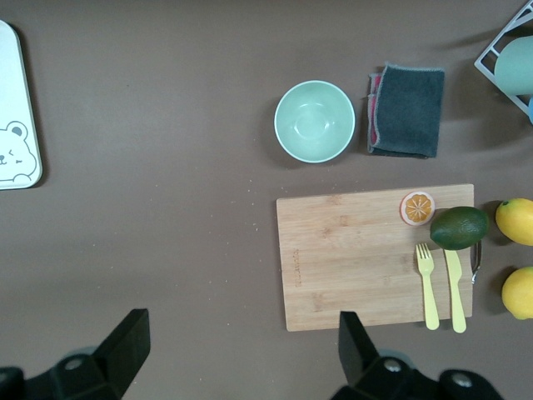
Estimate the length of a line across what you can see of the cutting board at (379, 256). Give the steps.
Real size: about 23.6 cm
Edges: (374, 191), (385, 324)
Size in pixels = sqrt((385 - 374)^2 + (324 - 191)^2) = 133 px
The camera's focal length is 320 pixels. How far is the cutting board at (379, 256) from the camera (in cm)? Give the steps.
Distance = focal length * real size / size in pixels = 320 * 23.6 / 133 = 56.8 cm
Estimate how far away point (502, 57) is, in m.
0.444
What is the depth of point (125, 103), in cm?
52.5
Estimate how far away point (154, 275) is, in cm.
56.7
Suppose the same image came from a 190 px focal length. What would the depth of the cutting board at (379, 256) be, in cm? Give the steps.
Distance = focal length * real size / size in pixels = 190 * 23.6 / 133 = 33.7 cm
